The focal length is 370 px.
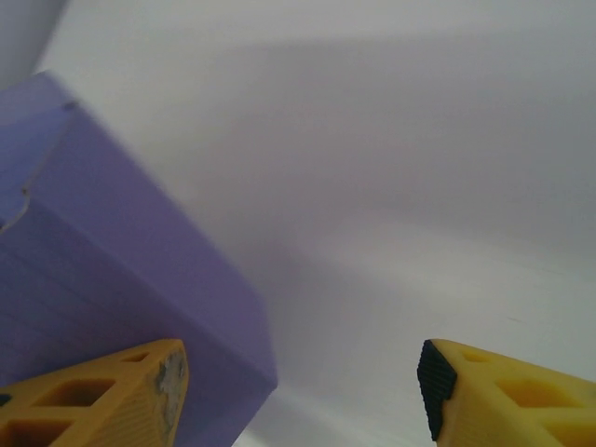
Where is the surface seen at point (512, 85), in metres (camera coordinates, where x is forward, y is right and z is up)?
(0.238, 0.140, 0.091)

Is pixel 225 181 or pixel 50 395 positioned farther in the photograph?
pixel 225 181

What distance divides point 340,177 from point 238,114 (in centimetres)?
13.5

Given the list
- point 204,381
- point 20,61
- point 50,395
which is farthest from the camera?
point 20,61

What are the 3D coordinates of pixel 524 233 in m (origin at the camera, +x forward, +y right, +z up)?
(0.211, 0.131, -0.006)

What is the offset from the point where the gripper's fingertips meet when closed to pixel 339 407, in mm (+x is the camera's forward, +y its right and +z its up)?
(139, 24, -83)

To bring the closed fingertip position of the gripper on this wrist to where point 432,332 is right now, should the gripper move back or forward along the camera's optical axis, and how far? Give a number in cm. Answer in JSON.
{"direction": "forward", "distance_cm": 12.6}

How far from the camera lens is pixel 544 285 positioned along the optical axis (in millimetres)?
199

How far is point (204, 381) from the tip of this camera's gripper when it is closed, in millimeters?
31

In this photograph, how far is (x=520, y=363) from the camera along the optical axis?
0.076 m

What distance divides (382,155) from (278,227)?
0.320 feet

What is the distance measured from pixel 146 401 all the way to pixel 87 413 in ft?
0.048

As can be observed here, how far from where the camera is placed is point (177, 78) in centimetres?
41.7

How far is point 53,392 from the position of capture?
2.67 inches

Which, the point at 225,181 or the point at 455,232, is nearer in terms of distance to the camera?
the point at 455,232

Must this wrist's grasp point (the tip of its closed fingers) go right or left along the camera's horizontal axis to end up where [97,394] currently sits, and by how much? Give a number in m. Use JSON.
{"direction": "left", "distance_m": 0.043}

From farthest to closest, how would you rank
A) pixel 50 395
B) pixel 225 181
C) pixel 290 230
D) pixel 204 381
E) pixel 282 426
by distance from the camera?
pixel 225 181
pixel 290 230
pixel 282 426
pixel 204 381
pixel 50 395

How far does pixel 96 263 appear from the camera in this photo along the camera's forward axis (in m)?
0.077

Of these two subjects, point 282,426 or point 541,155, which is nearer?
point 541,155

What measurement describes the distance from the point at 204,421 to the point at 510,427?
86 millimetres

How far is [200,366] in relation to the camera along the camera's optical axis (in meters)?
0.100

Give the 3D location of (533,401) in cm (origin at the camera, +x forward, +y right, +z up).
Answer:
(7.1, 4.6, -3.5)

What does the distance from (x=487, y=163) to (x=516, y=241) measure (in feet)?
0.175

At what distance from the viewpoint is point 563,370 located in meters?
0.186

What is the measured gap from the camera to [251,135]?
1.100 feet

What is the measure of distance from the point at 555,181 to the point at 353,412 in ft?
0.609

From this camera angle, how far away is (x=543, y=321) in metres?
0.195
